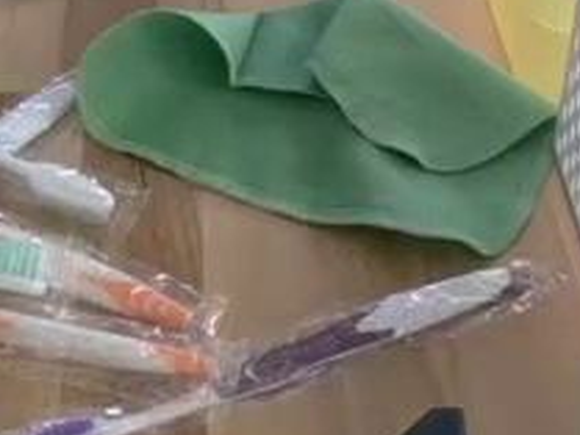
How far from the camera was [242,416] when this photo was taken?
283 millimetres

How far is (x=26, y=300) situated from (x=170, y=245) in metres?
0.051

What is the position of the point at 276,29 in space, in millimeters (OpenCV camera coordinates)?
(-4, -80, 397)

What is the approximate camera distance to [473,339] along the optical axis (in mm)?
302

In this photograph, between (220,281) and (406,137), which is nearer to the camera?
(220,281)

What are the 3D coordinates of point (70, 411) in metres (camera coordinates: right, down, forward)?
(-0.065, 0.059, 0.285)

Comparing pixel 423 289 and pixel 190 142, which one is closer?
pixel 423 289

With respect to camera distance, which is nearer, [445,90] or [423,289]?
[423,289]

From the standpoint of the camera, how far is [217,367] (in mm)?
293

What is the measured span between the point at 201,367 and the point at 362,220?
0.262ft

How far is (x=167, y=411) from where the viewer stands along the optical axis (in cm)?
28.2

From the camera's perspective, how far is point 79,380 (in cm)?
29.2

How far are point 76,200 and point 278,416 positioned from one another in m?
0.107

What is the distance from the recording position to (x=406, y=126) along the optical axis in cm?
35.8

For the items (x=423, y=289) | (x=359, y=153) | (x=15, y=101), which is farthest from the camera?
(x=15, y=101)

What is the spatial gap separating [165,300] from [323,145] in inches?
3.62

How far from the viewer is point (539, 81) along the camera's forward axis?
0.371 m

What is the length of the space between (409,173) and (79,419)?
14.9cm

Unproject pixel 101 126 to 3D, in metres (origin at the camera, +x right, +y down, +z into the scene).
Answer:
(-0.069, -0.034, 0.361)

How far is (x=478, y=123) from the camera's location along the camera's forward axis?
36.2 centimetres

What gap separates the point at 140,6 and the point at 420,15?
123 mm

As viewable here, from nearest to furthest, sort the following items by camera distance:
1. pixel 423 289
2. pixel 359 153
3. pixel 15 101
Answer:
1. pixel 423 289
2. pixel 359 153
3. pixel 15 101

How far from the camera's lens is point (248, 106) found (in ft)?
1.223
